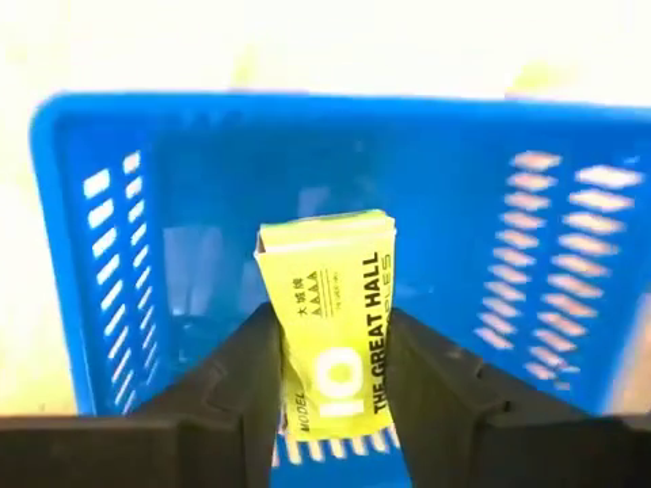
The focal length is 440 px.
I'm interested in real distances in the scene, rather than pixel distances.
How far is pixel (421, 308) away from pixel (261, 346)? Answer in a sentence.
Pixel (261, 346) lies at a distance from pixel (421, 308) of about 4.5 inches.

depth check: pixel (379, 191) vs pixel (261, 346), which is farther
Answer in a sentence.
Ranking pixel (379, 191) and pixel (261, 346) by depth, the farther comes out as pixel (379, 191).

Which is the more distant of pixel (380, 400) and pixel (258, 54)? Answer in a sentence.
Ranking pixel (380, 400) and pixel (258, 54) by depth, the farther comes out as pixel (258, 54).

